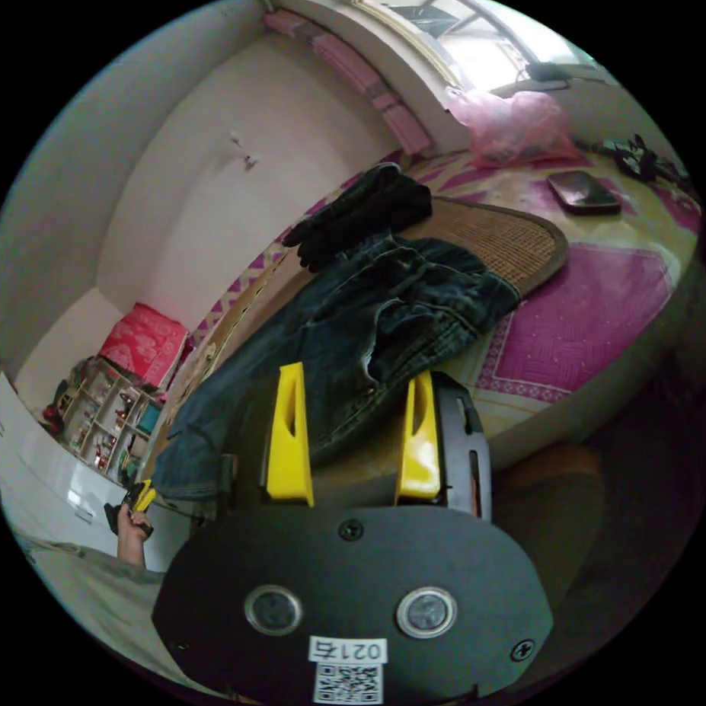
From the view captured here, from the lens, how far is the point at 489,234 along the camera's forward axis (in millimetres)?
253

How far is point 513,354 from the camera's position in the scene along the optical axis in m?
0.156

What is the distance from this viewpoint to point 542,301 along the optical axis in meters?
0.160

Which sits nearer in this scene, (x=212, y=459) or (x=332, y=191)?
(x=212, y=459)

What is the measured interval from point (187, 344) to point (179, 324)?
29.1 cm

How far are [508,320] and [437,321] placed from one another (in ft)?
0.260

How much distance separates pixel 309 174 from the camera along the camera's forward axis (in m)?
1.523

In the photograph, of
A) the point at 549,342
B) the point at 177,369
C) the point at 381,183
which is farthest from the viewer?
the point at 177,369

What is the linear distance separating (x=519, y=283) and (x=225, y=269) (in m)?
2.540

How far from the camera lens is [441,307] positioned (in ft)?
0.574

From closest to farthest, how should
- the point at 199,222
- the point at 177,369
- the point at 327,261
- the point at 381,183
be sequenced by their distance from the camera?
the point at 381,183 → the point at 327,261 → the point at 199,222 → the point at 177,369

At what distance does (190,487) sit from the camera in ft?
1.149

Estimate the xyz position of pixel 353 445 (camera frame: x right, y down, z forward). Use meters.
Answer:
(0.000, 0.086, 0.191)

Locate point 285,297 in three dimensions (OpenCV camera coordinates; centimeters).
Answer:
(-23.0, -18.9, 70.8)

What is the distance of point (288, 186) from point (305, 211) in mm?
289

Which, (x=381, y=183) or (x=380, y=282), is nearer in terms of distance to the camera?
(x=380, y=282)

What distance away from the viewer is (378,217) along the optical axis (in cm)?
46.1

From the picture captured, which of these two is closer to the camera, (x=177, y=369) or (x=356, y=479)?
(x=356, y=479)

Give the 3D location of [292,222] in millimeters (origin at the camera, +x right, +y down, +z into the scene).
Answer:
(-576, -1237, 1813)

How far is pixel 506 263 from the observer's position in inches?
8.05

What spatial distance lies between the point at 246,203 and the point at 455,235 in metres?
2.108

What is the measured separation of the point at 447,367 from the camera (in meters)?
0.193

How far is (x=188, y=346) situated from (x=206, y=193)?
189.9 centimetres
